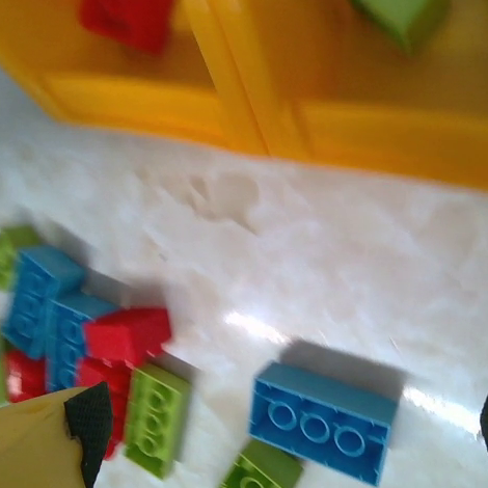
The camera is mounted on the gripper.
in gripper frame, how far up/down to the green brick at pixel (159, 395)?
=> Down 9.8 cm.
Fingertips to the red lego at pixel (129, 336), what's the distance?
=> 13.7 cm.
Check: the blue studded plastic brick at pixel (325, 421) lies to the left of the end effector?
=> No.
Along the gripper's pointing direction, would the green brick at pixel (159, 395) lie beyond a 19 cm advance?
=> No.
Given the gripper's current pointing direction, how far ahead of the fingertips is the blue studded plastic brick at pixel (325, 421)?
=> 6.0 cm.
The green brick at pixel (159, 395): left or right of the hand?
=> Left.
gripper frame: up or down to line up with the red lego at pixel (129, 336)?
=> Down.
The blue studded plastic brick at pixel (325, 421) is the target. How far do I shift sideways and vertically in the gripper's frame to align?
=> Right 1.4 cm and down 7.1 cm.
